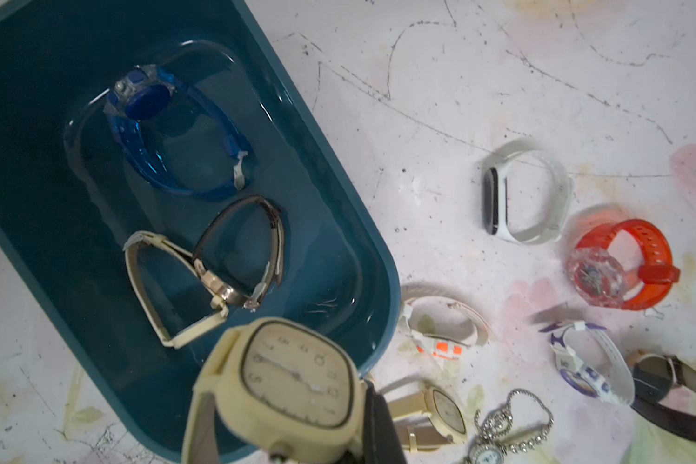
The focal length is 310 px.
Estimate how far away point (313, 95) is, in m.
0.23
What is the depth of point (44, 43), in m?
0.17
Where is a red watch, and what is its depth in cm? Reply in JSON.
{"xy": [595, 272], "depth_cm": 22.4}
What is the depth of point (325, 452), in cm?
6.4
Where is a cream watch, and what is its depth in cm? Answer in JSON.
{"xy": [282, 384], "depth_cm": 6.9}
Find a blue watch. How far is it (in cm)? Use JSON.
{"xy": [139, 96], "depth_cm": 18.7}
